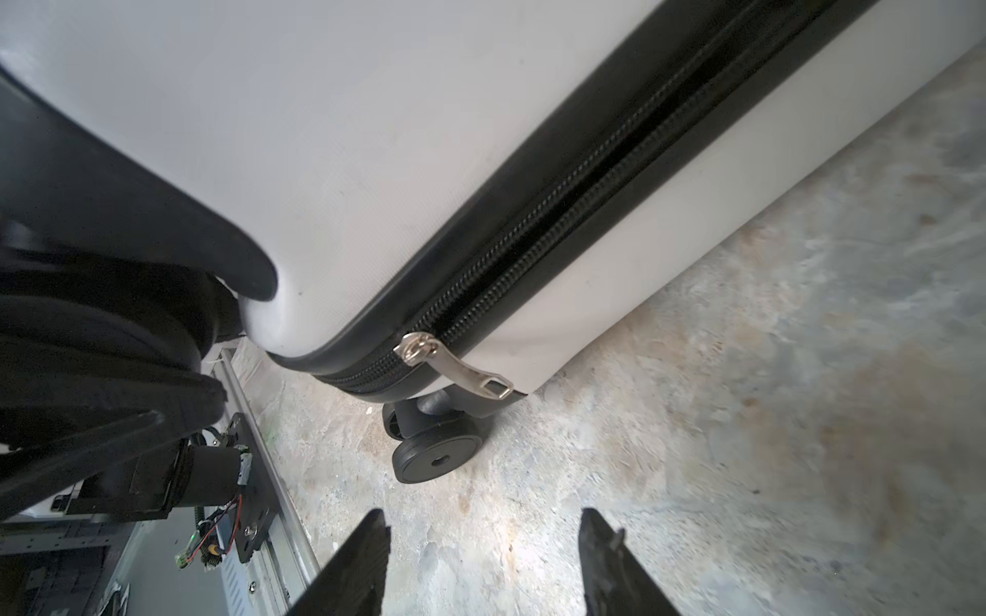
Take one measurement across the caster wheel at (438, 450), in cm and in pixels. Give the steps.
Physical size ≈ 5.4 cm
Edges: (394, 469), (480, 433)
Apparent size = √((480 - 394)² + (469 - 433)²) = 93 px
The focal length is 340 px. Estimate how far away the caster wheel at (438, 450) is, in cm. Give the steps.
Depth = focal length · physical size / apparent size = 340 · 5.4 / 93 = 19.7 cm
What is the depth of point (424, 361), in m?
0.121
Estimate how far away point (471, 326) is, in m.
0.119
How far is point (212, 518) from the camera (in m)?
0.417
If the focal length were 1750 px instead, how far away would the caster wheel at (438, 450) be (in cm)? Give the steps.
Depth = focal length · physical size / apparent size = 1750 · 5.4 / 93 = 101.6 cm
